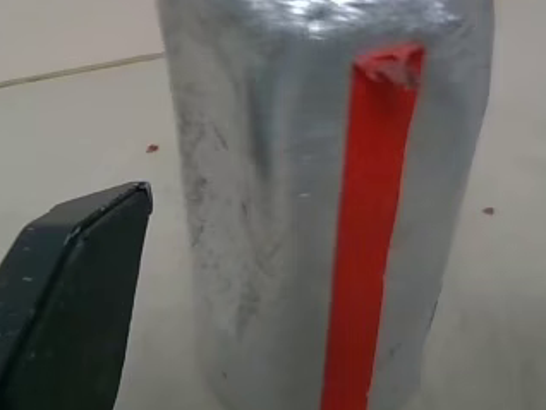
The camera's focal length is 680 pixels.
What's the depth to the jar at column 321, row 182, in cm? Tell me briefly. The depth of the jar at column 321, row 182 is 9.2cm.
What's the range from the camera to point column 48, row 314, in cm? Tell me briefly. Point column 48, row 314 sits 6.8cm from the camera.
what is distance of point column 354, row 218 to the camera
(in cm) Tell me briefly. The camera is separated from point column 354, row 218 by 9.7cm.
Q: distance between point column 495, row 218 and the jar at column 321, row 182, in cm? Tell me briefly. From point column 495, row 218 to the jar at column 321, row 182 it is 10.7cm.
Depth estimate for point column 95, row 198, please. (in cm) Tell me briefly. The camera sees point column 95, row 198 at a depth of 9.4cm.
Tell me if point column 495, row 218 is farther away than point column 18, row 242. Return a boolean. true
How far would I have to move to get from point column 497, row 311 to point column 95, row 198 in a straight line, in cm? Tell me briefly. Measured point to point, point column 497, row 311 and point column 95, row 198 are 10.6cm apart.
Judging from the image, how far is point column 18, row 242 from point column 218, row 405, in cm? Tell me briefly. Going straight from point column 18, row 242 to point column 218, row 405 covers 8.1cm.
